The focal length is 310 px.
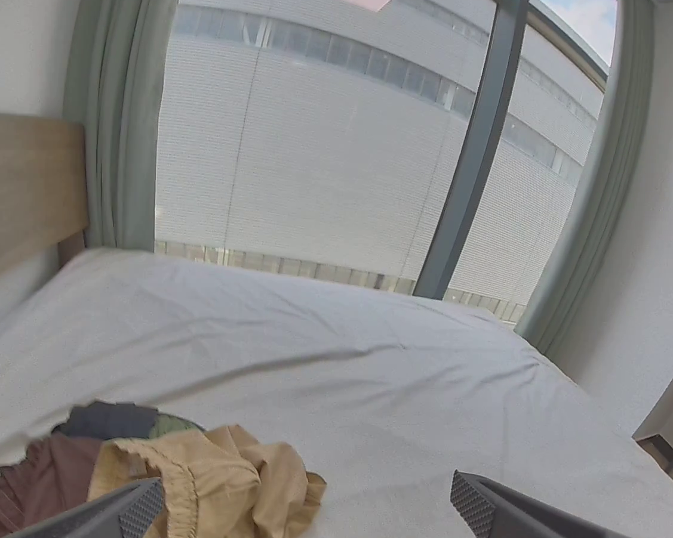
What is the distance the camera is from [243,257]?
134.4 cm

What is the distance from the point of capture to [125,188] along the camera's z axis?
977mm

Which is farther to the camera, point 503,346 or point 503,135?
point 503,135

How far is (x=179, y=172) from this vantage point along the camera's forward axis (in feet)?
3.780

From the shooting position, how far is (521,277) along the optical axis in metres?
1.756

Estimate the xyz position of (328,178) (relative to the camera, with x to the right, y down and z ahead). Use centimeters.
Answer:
(-3.3, -39.8, 136.0)

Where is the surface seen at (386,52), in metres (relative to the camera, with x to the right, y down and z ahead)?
(0.232, -0.958, 1.253)

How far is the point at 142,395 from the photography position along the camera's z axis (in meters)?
0.445

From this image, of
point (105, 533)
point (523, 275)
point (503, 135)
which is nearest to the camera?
point (105, 533)

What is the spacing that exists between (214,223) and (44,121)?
29.23 inches

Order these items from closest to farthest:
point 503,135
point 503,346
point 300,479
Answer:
1. point 300,479
2. point 503,346
3. point 503,135

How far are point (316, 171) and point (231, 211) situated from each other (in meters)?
0.398

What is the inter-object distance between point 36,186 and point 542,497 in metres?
1.474

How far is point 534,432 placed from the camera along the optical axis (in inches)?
26.28

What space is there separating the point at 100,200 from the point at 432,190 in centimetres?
145.8

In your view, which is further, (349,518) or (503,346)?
(503,346)

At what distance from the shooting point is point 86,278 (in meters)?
0.769

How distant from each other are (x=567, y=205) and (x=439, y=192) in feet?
2.988

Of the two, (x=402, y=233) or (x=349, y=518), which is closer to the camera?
(x=349, y=518)

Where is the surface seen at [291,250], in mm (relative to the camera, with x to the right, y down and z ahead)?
(-204, -88, 1406)

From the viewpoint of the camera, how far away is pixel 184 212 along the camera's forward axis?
1.203 metres

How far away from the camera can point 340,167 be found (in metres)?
1.360

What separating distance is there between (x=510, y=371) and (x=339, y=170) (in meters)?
1.055
